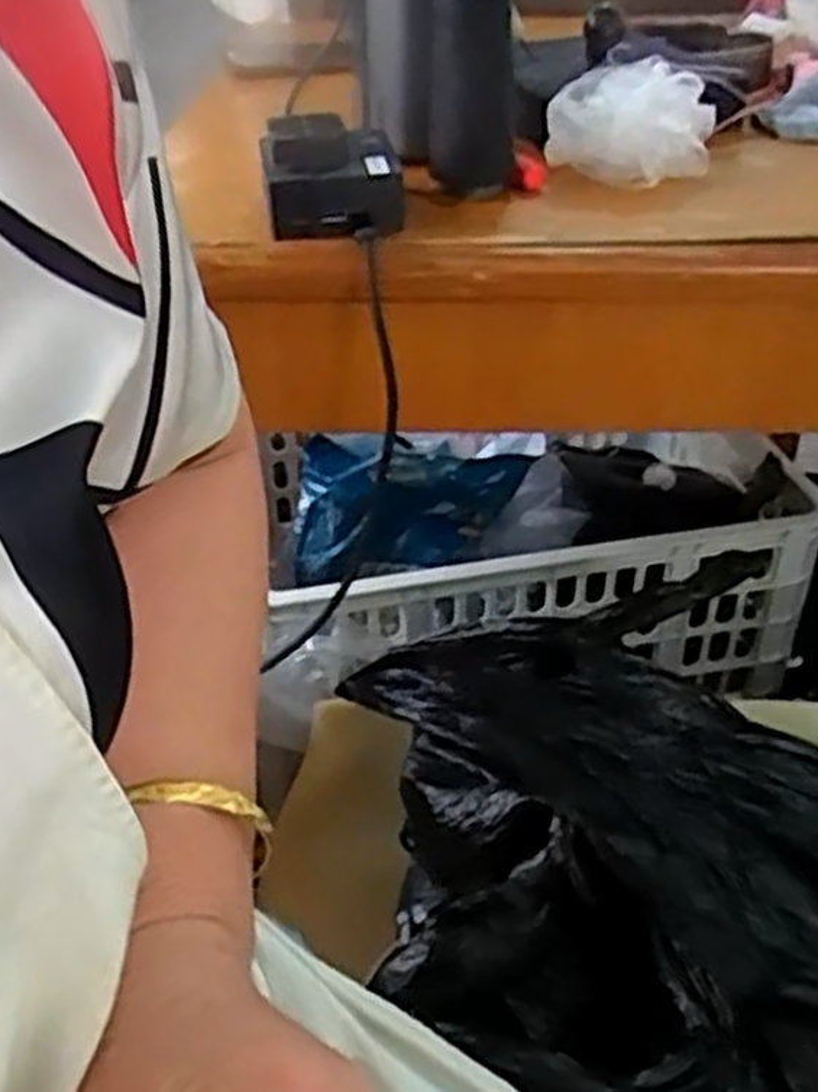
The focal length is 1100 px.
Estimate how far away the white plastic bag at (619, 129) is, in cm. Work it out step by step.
Edge pixels: (545, 120), (715, 120)
Real size ≈ 9.9 cm
Apparent size = 715 - 545 = 170 px
Depth = focal length * real size / apparent size = 1100 * 9.9 / 170 = 64.1 cm
